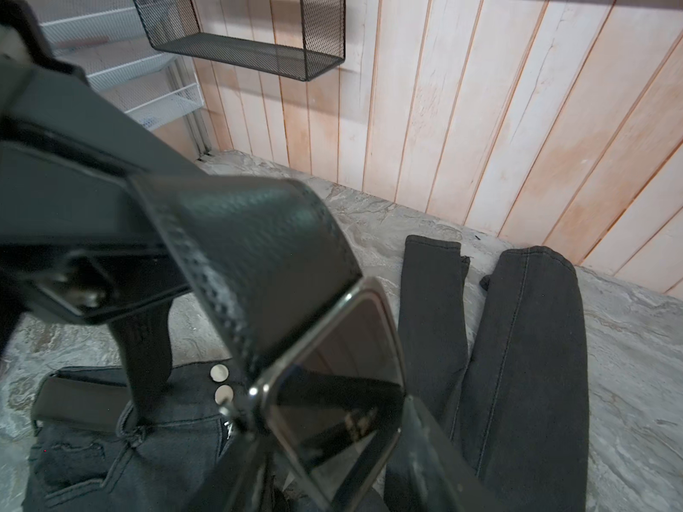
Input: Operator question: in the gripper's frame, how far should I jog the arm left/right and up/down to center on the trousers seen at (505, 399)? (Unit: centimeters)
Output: right 19.6; down 21.5
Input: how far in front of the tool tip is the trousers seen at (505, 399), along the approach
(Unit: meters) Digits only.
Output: 0.175
